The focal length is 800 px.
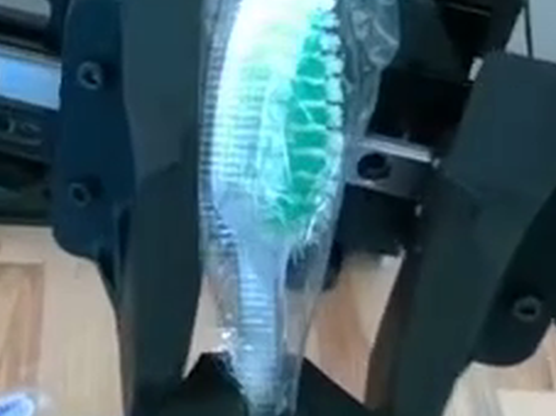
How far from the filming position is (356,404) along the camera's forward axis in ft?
0.288

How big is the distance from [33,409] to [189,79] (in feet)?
0.841

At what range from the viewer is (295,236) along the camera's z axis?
9.5cm

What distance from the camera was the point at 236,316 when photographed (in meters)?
0.094

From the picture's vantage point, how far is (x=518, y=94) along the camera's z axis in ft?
0.447

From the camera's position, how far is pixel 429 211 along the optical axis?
0.122 metres

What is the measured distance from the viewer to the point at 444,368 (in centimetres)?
10.1

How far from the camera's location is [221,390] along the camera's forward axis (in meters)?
0.091

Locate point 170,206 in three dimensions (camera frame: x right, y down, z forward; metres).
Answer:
(-0.015, 0.000, 0.110)

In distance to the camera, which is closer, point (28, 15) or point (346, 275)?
point (28, 15)

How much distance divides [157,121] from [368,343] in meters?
0.319

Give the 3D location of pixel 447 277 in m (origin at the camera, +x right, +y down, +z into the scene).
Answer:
(0.022, 0.010, 0.110)

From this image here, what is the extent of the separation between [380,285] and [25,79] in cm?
32.8

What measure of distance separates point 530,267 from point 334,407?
0.075m

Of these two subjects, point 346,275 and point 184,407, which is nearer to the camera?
point 184,407

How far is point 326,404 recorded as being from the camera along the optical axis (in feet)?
0.286

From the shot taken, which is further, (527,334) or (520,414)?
(520,414)

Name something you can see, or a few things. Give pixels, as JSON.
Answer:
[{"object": "clear wrapper", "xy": [270, 101]}]
